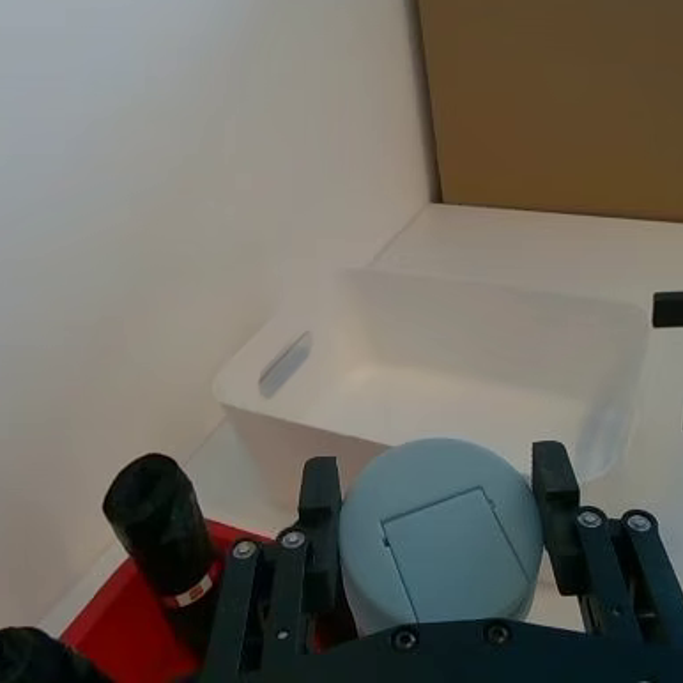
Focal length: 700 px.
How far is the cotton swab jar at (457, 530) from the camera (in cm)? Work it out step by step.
Actual span ≈ 4.7 cm
Opposite edges: (340, 542), (538, 522)
Apparent span = sqrt((538 - 340)^2 + (542 - 522)^2) = 199 px
Depth = focal length * actual span / apparent span = 700 * 4.7 / 199 = 16.5 cm
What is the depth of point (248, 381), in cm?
55.8
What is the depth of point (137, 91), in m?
0.533
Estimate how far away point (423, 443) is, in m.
0.179
